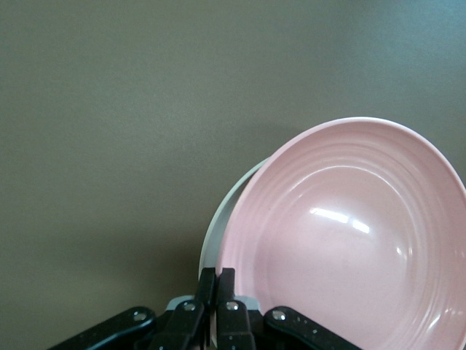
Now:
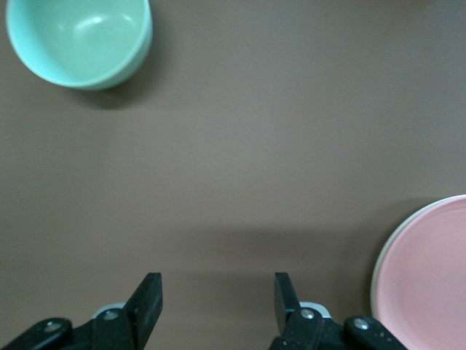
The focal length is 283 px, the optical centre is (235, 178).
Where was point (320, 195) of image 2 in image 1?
[194, 97]
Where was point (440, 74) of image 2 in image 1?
[379, 13]
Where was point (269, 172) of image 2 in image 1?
[140, 44]
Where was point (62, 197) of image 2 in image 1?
out of view
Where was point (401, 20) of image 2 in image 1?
out of view
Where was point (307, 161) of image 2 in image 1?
[193, 49]
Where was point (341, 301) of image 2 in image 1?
[174, 239]
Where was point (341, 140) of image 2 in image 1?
[243, 40]
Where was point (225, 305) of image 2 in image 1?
[12, 198]
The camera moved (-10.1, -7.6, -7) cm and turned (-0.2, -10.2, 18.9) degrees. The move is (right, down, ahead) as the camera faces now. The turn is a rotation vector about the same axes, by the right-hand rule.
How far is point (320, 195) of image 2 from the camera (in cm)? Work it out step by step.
In image 1: (194, 97)
Lens distortion: small
Corrected for the turn = (194, 97) rotated by (0.2, 10.2, -18.9) degrees = (220, 107)
Shift in x = 220 - 320 = -100 px
Pixels from centre = 220 - 235 = -15 px
Depth = (focal length * move right - pixels from centre * move ahead) / shift = (283 * (-10.1) - (-15) * (-7)) / (-100) = (-2858.3 - 105) / (-100) = -2963.3 / (-100) = 29.6 cm
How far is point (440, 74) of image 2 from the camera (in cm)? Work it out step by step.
In image 1: (379, 13)
Lens distortion: small
Corrected for the turn = (379, 13) rotated by (0.2, 10.2, -18.9) degrees = (378, -54)
Shift in y = -54 - 74 = -128 px
Pixels from centre = -54 - 178 = -232 px
Depth = (focal length * move down - pixels from centre * move ahead) / shift = (283 * (-7.6) - (-232) * (-7)) / (-128) = (-2150.8 - 1624) / (-128) = -3774.8 / (-128) = 29.5 cm
